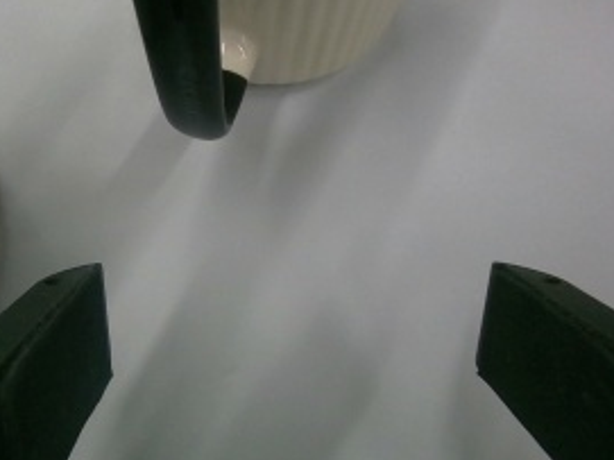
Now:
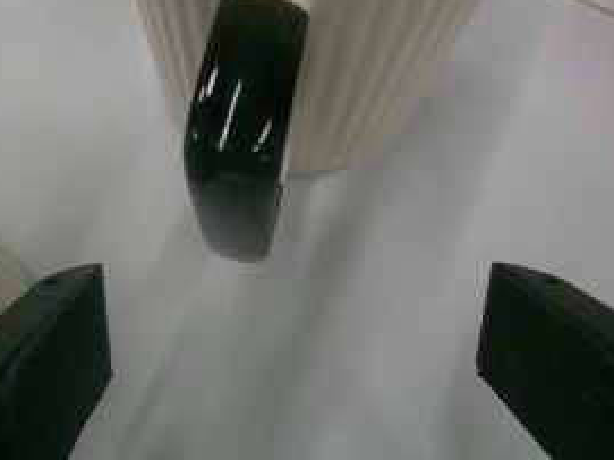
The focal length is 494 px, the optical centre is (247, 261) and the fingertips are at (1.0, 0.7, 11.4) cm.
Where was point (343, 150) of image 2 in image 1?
[307, 64]
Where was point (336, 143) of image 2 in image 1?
[300, 55]
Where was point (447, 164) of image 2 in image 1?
[414, 90]
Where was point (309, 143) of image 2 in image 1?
[273, 51]
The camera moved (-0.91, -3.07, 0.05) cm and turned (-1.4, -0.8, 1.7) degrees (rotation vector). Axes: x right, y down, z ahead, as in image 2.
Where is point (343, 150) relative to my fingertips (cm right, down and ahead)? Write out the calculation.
Same point in image 1: (307, 64)
Lens distortion: small
Without the rotation = (307, 64) rotated by (1.4, 0.8, -1.7) degrees = (309, 48)
Parallax in y = 48 - 150 = -102 px
Pixels from centre = 48 - 261 = -213 px
Depth = (focal length * move down - pixels from centre * move ahead) / parallax = (494 * (-3.07) - (-213) * 0.05) / (-102) = (-1516.58 - (-10.65)) / (-102) = -1505.93 / (-102) = 14.8 cm
Right of the camera = (x - centre x) * depth / focal length = (343 - 247) * 14.8 / 494 = 2.9 cm
Down from the camera = (y - centre y) * depth / focal length = (150 - 261) * 14.8 / 494 = -3.3 cm
From the fingertips = (right, down, depth) - fingertips = (2.9, -3.3, 14.8) - (1.0, 0.7, 11.4) = (1.9, -4.0, 3.4) cm
Between the fingers? no
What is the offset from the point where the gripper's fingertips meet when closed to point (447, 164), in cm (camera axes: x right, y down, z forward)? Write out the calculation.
Same point in image 1: (414, 90)
Lens distortion: small
Without the rotation = (414, 90) rotated by (1.4, 0.8, -1.7) degrees = (418, 70)
Parallax in y = 70 - 164 = -94 px
Pixels from centre = 70 - 261 = -191 px
Depth = (focal length * move down - pixels from centre * move ahead) / parallax = (494 * (-3.07) - (-191) * 0.05) / (-94) = (-1516.58 - (-9.55)) / (-94) = -1507.03 / (-94) = 16.0 cm
Right of the camera = (x - centre x) * depth / focal length = (447 - 247) * 16.0 / 494 = 6.5 cm
Down from the camera = (y - centre y) * depth / focal length = (164 - 261) * 16.0 / 494 = -3.1 cm
From the fingertips = (right, down, depth) - fingertips = (6.5, -3.1, 16.0) - (1.0, 0.7, 11.4) = (5.5, -3.8, 4.6) cm
Between the fingers? no
